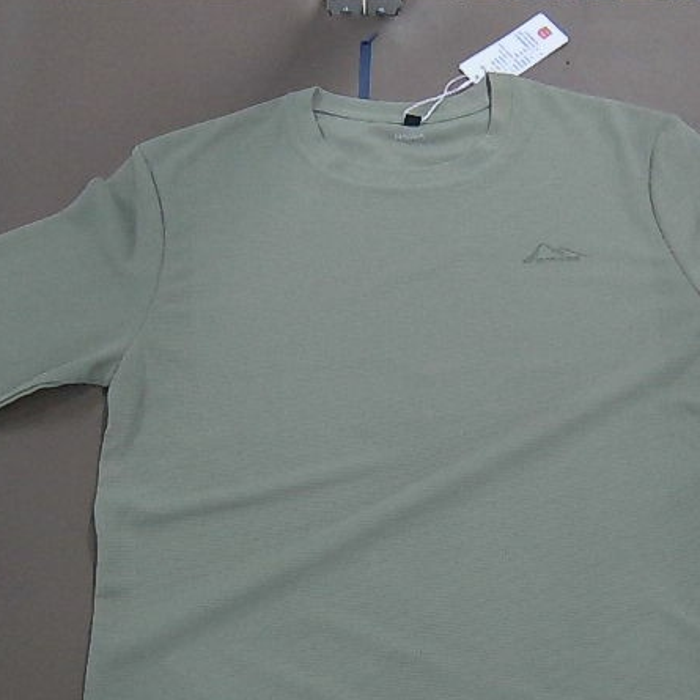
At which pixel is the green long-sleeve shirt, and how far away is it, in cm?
(436, 538), 85.2 cm
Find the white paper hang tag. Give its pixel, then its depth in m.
(532, 43), 1.023 m
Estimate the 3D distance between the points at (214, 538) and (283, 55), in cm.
47.6
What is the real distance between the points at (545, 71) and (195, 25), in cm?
32.8
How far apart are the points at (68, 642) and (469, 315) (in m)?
0.42
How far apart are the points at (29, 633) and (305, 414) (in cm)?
27.2
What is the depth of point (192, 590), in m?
0.83
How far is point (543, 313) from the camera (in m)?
0.92
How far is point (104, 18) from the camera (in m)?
1.03
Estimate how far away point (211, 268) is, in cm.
93.2
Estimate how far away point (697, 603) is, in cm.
82.9
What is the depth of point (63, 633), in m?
0.82
